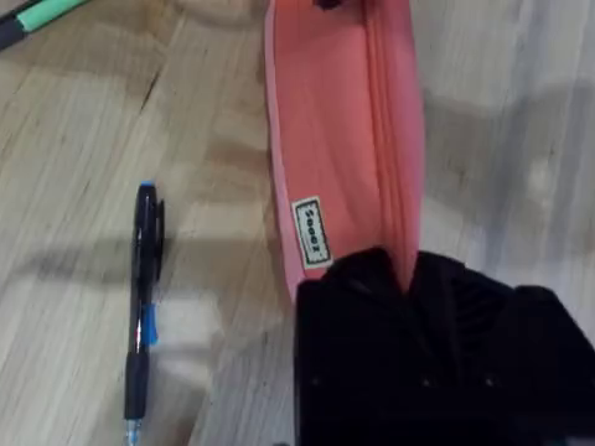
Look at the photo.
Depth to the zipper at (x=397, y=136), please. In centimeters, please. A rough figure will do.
I'd say 20cm.
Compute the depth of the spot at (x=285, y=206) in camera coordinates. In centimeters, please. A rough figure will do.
The depth is 24cm.
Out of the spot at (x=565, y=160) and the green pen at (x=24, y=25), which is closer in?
The green pen at (x=24, y=25) is nearer the lens.
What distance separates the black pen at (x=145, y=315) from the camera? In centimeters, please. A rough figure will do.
It's roughly 25cm from the lens.
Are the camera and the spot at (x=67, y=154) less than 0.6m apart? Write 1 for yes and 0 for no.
1
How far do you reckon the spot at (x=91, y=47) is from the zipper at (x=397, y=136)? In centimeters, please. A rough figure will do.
Estimated: 20cm.
